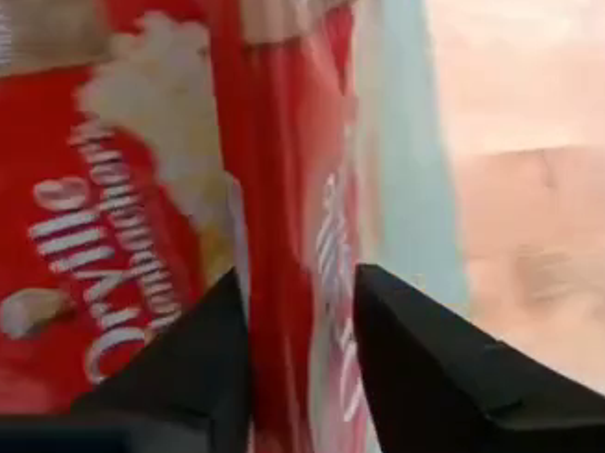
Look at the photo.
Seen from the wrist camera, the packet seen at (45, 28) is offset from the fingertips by 5.6 centimeters to the left.
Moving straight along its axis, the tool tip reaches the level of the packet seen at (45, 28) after 4.0 centimeters.
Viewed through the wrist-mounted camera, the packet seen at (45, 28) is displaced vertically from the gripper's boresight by 4.6 centimeters up.
